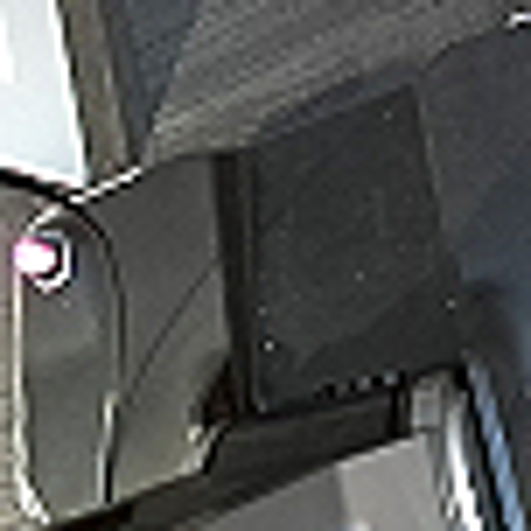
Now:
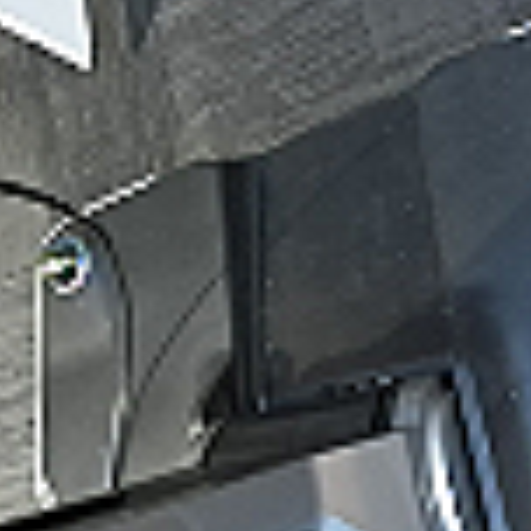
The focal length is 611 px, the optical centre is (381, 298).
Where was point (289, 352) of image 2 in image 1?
[290, 349]
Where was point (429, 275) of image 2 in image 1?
[434, 269]
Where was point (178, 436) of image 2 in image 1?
[176, 440]
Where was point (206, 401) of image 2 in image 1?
[205, 401]
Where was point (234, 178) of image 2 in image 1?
[226, 170]
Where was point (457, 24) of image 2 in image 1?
[452, 11]
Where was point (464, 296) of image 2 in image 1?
[472, 290]
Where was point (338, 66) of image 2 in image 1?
[330, 54]
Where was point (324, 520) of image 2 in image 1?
out of view
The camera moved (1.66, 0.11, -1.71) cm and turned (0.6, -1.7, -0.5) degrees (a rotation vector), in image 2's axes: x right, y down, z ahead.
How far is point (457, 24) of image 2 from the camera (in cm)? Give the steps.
Same point in image 1: (452, 11)
Lens distortion: small
Without the rotation = (452, 11) rotated by (-0.6, 1.7, 0.5) degrees = (473, 18)
Shift in x = 473 - 457 = 16 px
Pixels from centre = 473 - 381 = 92 px
Depth = (focal length * move right - pixels from centre * move ahead) / shift = (611 * 1.66 - 92 * (-1.71)) / 16 = (1014.26 - (-157.32)) / 16 = 1171.58 / 16 = 73.2 cm
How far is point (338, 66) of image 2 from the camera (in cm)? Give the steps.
Same point in image 1: (330, 54)
Lens distortion: small
Without the rotation = (330, 54) rotated by (-0.6, 1.7, 0.5) degrees = (350, 62)
Shift in x = 350 - 338 = 12 px
Pixels from centre = 350 - 381 = -31 px
Depth = (focal length * move right - pixels from centre * move ahead) / shift = (611 * 1.66 - (-31) * (-1.71)) / 12 = (1014.26 - 53.01) / 12 = 961.25 / 12 = 80.1 cm
